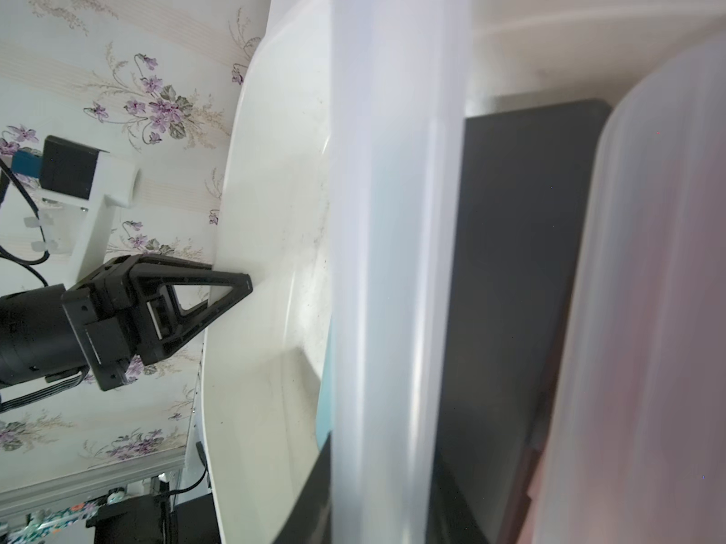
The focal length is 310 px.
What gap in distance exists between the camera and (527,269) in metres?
0.11

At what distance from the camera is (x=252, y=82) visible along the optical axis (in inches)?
8.97

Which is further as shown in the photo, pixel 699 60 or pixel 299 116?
pixel 299 116

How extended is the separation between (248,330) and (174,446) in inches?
26.38

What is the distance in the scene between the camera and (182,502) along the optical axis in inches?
17.25

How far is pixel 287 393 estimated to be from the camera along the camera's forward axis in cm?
28.3

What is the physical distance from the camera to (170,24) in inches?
17.41

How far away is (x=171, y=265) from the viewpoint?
0.25 meters

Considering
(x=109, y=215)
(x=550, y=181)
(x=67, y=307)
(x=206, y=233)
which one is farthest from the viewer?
(x=206, y=233)

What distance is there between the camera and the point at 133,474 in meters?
0.68

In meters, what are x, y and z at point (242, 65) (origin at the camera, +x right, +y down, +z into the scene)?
(-0.196, -0.317, 0.505)

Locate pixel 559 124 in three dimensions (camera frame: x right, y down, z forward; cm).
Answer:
(6.4, -4.5, 9.7)

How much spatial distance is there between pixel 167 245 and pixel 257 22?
380 mm

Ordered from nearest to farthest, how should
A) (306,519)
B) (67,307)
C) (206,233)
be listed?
(306,519) → (67,307) → (206,233)

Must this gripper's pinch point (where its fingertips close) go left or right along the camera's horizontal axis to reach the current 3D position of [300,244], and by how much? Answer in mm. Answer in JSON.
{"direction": "left", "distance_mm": 60}

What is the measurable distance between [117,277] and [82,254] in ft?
0.10

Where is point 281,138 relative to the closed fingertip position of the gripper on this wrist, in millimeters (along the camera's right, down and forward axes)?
(-67, -149, 147)

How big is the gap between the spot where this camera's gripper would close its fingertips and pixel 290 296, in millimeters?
212

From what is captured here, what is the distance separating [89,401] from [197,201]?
0.42 m

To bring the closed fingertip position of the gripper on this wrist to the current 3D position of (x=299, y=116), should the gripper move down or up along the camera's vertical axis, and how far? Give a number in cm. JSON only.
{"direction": "up", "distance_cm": 15.6}

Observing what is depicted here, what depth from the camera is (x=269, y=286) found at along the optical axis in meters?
0.28

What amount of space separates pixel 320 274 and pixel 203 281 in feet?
0.30

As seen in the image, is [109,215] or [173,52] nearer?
[109,215]

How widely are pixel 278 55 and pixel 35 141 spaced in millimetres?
457

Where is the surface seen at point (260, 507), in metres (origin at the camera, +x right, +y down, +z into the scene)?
(-0.075, 0.162, 0.228)

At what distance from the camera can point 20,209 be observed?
44.5 cm

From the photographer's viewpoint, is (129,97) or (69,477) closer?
(129,97)
